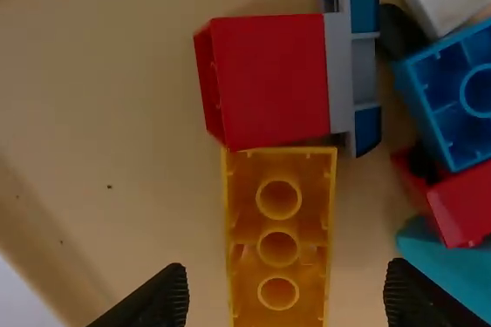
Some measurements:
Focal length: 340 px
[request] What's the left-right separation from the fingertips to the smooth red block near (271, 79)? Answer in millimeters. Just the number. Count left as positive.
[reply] 4
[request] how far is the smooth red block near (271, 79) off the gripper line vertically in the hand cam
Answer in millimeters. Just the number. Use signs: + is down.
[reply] -51
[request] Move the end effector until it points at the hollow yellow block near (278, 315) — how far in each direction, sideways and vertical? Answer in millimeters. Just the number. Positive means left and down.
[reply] 3, 29
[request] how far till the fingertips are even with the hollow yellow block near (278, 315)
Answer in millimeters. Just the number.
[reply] 12
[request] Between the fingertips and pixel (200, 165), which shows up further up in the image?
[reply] pixel (200, 165)
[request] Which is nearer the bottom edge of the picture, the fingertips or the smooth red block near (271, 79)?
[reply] the fingertips
